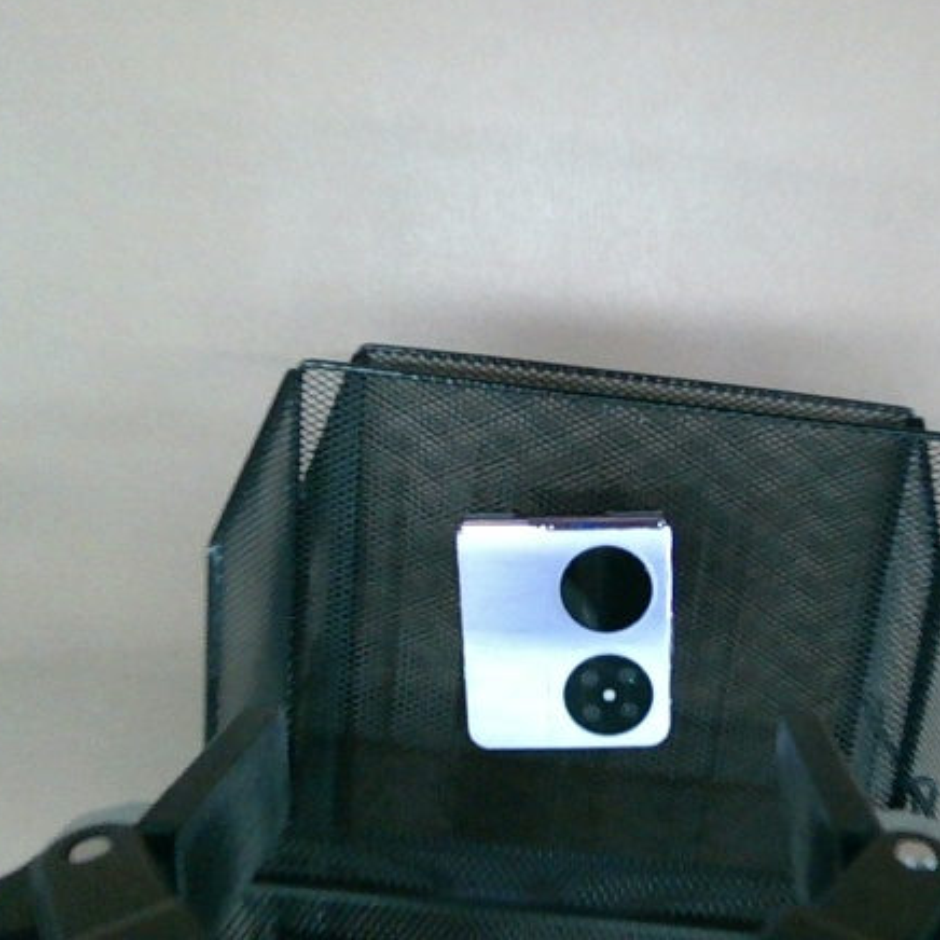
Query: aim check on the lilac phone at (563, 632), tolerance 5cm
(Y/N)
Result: Y
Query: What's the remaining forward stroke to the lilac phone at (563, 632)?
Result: Roughly 12.7cm
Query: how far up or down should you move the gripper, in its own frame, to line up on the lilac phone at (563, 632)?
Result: Down by 2.8cm
